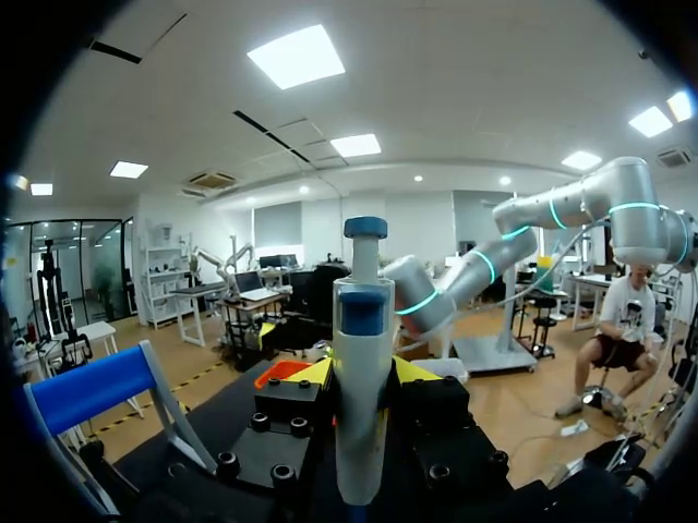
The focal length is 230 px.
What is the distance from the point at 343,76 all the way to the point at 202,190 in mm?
3794

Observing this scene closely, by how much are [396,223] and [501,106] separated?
367.3 cm

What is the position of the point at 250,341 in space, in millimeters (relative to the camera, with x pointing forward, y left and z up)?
(2406, 1283, -806)

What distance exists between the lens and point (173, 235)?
363.6cm

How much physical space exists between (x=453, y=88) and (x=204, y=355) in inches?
154.06

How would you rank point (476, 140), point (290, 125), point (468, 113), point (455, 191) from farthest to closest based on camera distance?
1. point (455, 191)
2. point (476, 140)
3. point (290, 125)
4. point (468, 113)

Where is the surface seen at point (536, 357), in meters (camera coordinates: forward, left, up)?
(1.801, -1.853, -0.901)

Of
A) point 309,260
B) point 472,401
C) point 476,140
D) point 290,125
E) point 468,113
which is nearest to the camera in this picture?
point 472,401

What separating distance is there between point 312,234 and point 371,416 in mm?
5845

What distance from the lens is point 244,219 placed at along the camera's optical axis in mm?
6084

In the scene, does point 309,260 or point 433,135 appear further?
point 309,260

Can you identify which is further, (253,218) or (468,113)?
(253,218)

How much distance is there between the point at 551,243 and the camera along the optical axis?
433.1 centimetres

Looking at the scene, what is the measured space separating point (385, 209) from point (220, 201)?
12.480ft

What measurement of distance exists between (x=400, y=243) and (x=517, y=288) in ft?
10.520

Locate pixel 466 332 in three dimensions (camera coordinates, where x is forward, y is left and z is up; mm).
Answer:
(2895, -1464, -834)

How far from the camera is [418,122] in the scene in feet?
7.281

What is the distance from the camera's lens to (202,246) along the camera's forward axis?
448.2 centimetres

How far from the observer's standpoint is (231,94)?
1336mm

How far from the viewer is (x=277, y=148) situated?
2.719 meters

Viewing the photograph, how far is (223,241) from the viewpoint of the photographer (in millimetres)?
5206

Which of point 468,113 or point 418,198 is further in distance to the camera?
point 418,198

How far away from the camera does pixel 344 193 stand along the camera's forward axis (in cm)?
528.8
